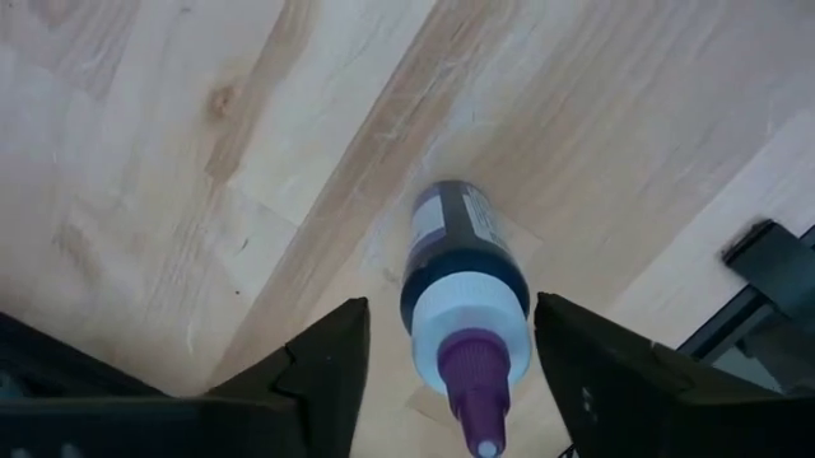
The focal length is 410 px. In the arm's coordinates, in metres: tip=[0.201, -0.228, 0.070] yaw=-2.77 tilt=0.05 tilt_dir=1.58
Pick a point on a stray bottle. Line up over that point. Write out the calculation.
Stray bottle: at (461, 280)
Going straight down, the gripper lands at: (449, 305)
Gap right in the image ~ 0.003 m
Gap up in the image ~ 0.007 m
Image right, in the arm's axes = (cos(yaw), sin(yaw)) = (cos(-2.77), sin(-2.77)) = (-0.932, -0.363)
Image up, in the arm's axes = (-sin(yaw), cos(yaw)) = (0.363, -0.932)
Move = gap right * image right + gap up * image up = 0.003 * (-0.932, -0.363) + 0.007 * (0.363, -0.932) = (0.000, -0.008) m
Target = tip + move = (0.201, -0.228) + (0.000, -0.008) = (0.201, -0.236) m
Length of the move = sqrt(0.000**2 + (-0.008)**2) = 0.008 m
Lined up to begin with (within 0.02 m)? 0.008 < 0.02, so yes
